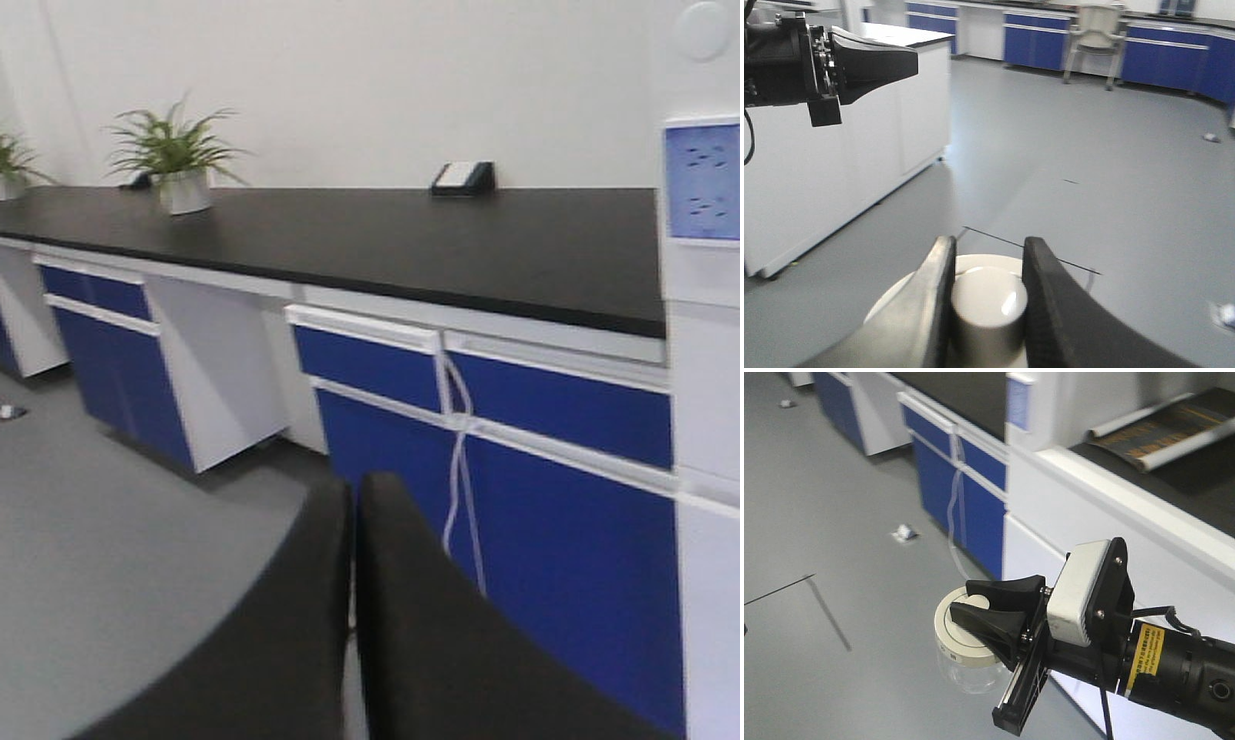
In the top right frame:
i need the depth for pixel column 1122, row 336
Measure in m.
0.071
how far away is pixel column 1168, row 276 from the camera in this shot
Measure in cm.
165.8
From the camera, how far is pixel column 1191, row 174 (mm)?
2518
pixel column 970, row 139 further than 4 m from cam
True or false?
false
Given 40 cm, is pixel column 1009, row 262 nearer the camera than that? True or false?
true
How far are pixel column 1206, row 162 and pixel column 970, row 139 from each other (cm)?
168.1
